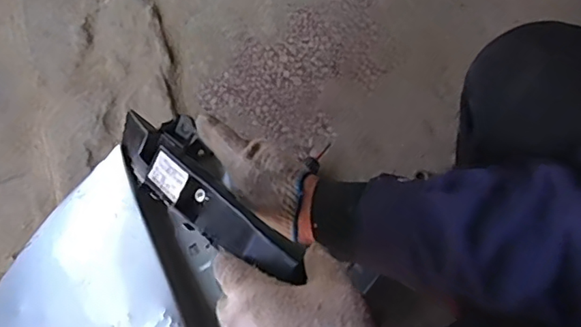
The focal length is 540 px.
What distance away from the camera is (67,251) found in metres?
0.530

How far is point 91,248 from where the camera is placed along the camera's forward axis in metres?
0.524

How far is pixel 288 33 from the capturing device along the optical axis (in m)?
1.030

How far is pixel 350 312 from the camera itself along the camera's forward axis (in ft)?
1.165

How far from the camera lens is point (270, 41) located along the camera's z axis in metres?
1.025

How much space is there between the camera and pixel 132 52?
1011 mm

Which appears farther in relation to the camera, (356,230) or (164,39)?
(164,39)

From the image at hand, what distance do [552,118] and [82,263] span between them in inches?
17.37

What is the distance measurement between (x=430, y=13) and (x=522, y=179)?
69.1 cm

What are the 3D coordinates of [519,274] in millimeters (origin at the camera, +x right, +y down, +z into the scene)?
(173, 84, 408)

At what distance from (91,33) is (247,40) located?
29.4 centimetres

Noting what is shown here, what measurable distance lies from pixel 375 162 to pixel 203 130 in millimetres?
463

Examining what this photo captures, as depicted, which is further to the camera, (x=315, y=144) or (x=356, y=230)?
(x=315, y=144)

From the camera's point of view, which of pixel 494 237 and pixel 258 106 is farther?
pixel 258 106

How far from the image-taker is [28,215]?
921 millimetres

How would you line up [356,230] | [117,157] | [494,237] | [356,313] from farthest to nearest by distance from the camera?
[117,157] > [356,230] > [494,237] > [356,313]

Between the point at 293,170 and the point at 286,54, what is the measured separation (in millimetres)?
565

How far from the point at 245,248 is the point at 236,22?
2.267 feet

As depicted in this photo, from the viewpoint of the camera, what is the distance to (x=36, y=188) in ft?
3.065

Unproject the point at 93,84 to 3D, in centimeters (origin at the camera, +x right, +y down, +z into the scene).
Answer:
(-36.0, -14.3, 98.6)

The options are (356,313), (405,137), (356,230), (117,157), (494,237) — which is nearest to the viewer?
(356,313)

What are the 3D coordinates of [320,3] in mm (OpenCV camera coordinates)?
(59, -309, 1045)

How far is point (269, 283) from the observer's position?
36.9 centimetres
